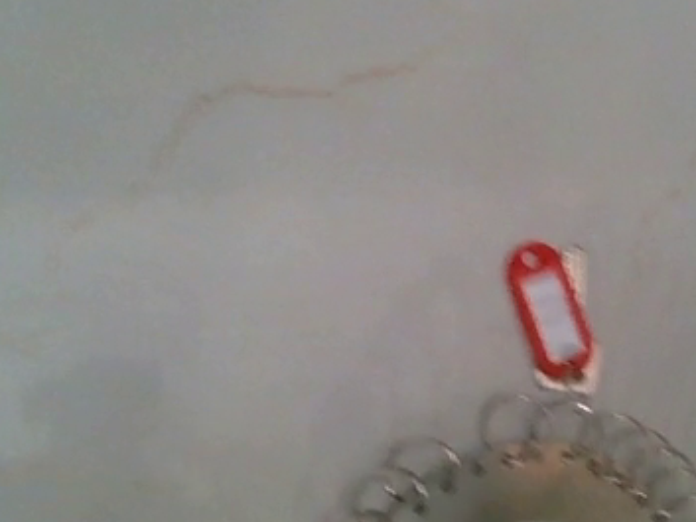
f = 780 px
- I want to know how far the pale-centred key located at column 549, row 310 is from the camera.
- About 26.1 cm
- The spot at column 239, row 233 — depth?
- About 23.6 cm
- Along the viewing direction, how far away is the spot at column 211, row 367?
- About 22.7 cm
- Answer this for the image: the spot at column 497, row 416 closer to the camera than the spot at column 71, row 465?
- No
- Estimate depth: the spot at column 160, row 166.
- About 23.3 cm
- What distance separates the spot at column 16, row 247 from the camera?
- About 21.9 cm
